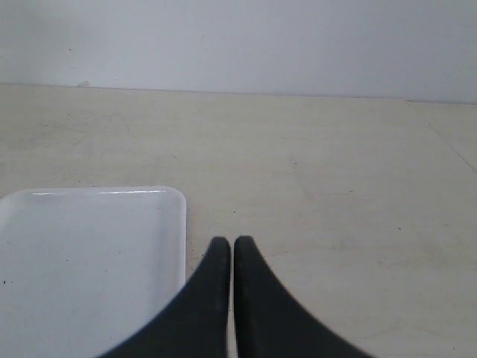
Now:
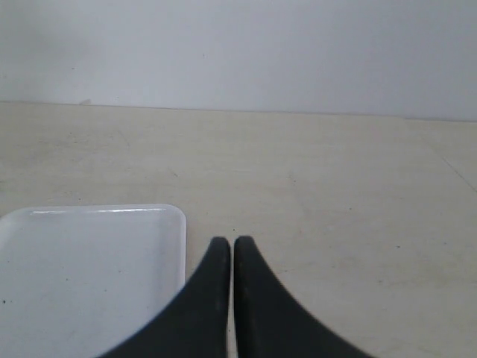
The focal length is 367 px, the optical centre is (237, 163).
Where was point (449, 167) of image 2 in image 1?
[452, 149]
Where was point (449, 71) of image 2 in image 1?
[454, 52]
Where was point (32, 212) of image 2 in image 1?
[31, 194]
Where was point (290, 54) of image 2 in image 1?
[291, 34]
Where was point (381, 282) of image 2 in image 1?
[381, 263]
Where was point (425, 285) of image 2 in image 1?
[425, 266]
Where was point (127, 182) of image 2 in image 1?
[127, 164]
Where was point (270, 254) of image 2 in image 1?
[270, 236]
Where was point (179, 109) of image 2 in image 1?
[178, 91]
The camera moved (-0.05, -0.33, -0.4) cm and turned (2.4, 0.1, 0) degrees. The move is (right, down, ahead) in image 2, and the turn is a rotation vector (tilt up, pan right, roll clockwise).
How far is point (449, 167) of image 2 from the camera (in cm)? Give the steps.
Match in image 1: (452, 149)
Lens distortion: small
With the camera's turn undone = (452, 149) rotated by (-2.4, -0.1, 0) degrees = (451, 164)
Disparity in y = 164 − 167 = -3 px, too small to triangulate
Depth ≈ 52.7 cm
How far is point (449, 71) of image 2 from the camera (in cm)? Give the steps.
Match in image 1: (454, 52)
Lens distortion: small
With the camera's turn undone = (454, 52) rotated by (-2.4, -0.1, 0) degrees = (451, 69)
Disparity in x = 451 − 449 = 2 px, too small to triangulate
Depth ≈ 62.5 cm
